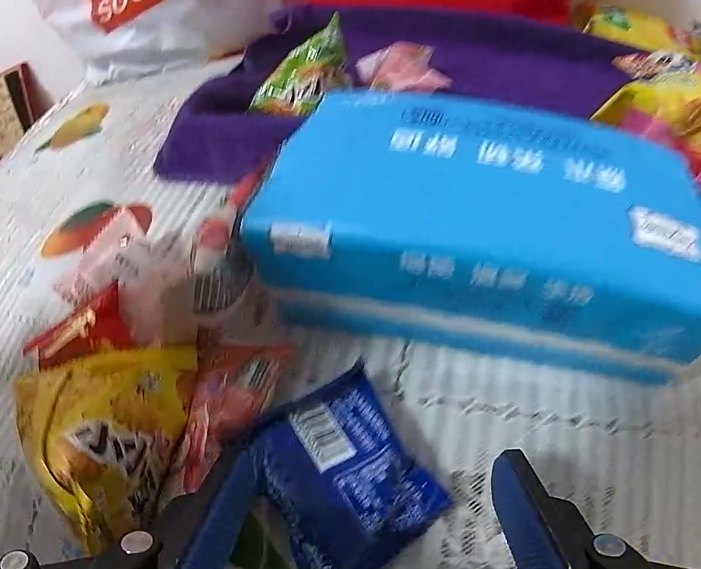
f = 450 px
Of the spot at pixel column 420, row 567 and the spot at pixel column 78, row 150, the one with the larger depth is the spot at pixel column 78, row 150.
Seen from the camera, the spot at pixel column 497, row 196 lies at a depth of twelve centimetres.
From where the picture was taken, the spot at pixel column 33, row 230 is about twenty-four centimetres away.
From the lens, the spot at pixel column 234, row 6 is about thirty-four centimetres away.
